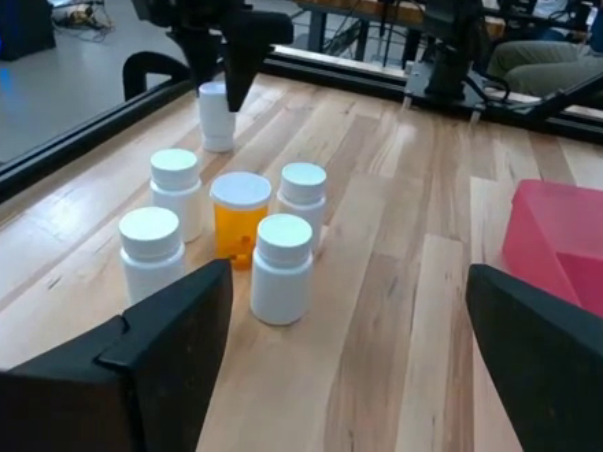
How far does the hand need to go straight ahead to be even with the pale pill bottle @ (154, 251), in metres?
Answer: Approximately 0.147 m.
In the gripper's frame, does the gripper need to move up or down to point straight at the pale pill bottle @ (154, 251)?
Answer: You'd move down.
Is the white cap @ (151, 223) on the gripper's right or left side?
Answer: Looks like left.
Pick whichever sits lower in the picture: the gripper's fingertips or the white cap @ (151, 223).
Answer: In the picture, the gripper's fingertips appear lower than the white cap @ (151, 223).
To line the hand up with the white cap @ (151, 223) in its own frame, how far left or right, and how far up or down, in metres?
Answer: It's 0.114 m left and 0.047 m down in the gripper's frame.
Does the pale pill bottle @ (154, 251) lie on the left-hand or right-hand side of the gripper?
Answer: Easy: left.
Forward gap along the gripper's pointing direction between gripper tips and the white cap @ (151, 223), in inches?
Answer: 6.3 in forward.
